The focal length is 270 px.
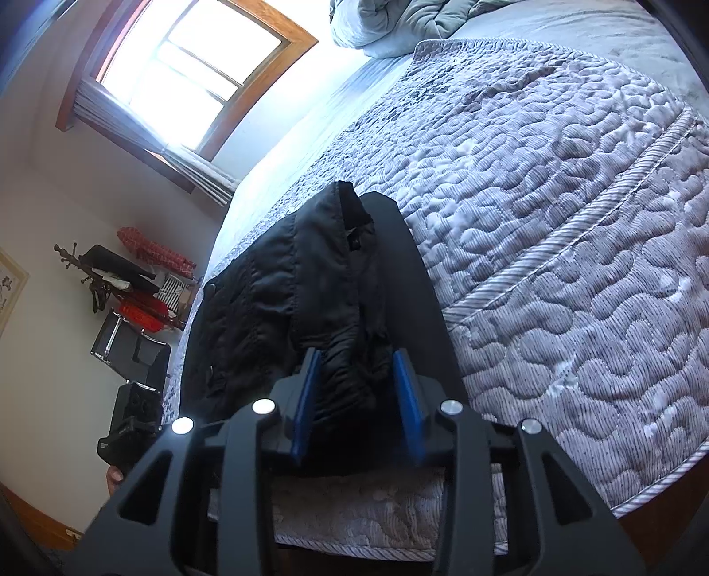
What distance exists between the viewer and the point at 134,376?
4.238 feet

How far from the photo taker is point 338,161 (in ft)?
1.600

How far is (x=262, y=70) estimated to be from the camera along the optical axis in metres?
1.307

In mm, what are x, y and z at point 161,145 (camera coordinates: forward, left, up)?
(1408, 1442, 1094)

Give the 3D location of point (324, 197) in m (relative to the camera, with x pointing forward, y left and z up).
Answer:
(0.170, 0.021, 0.062)

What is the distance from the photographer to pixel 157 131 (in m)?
1.351

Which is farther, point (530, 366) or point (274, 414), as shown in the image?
point (530, 366)

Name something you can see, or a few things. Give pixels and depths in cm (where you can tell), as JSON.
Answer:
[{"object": "grey quilted bedspread", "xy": [553, 231], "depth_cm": 13.2}, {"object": "wooden window", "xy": [191, 71]}, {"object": "rumpled duvet", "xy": [399, 22]}, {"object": "pants", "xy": [309, 283]}]

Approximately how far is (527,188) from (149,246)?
105.24 inches

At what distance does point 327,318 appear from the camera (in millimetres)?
137

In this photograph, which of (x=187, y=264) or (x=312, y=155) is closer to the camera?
(x=312, y=155)

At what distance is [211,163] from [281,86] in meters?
0.795

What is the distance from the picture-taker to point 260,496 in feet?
0.150

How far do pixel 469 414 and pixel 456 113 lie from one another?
309 millimetres

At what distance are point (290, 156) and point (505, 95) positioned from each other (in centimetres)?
87.0

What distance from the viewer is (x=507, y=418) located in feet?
0.380

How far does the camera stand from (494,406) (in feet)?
0.406

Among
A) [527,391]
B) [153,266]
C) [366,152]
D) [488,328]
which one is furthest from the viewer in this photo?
[153,266]
